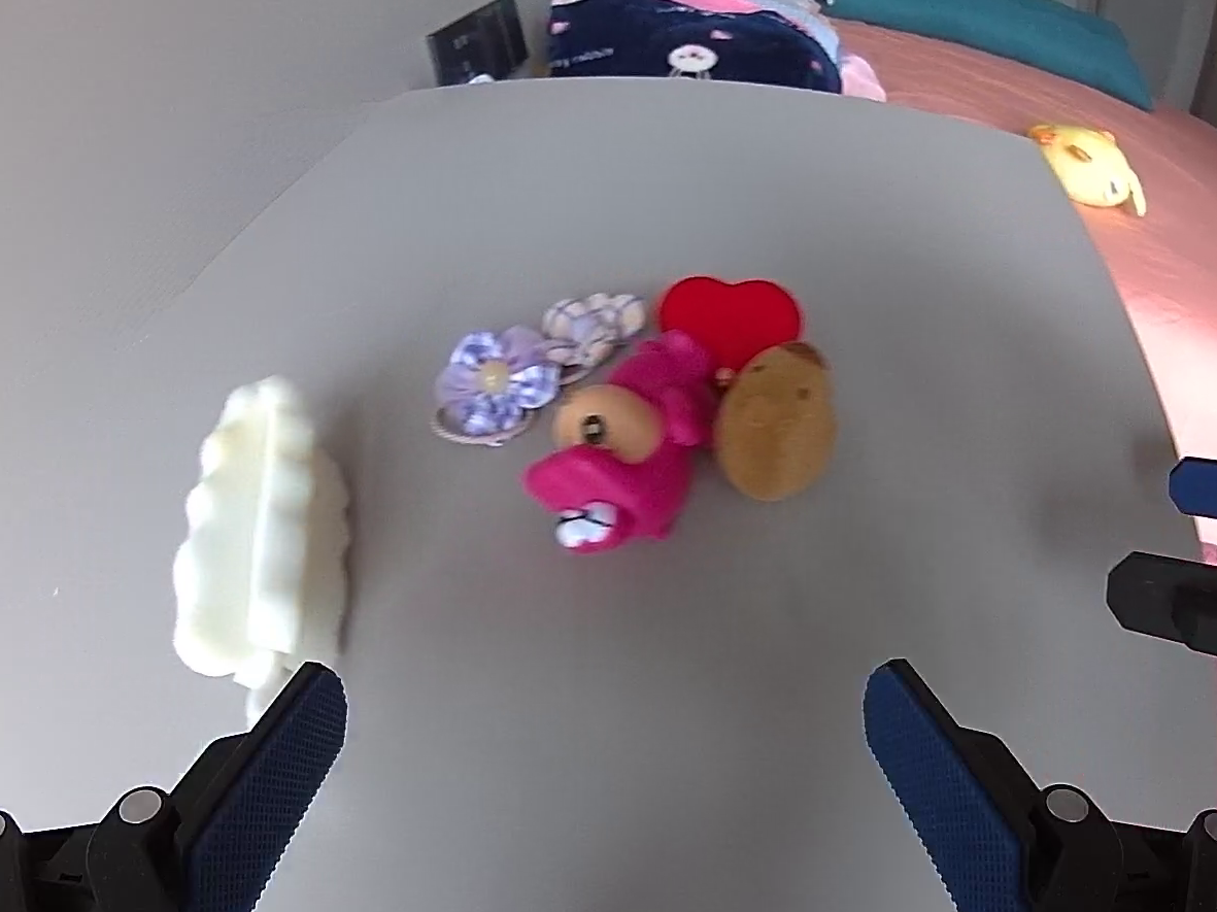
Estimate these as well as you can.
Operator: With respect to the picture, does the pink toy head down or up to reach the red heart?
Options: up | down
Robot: up
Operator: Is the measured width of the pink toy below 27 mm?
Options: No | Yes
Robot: No
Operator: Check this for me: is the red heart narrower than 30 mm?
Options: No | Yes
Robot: No
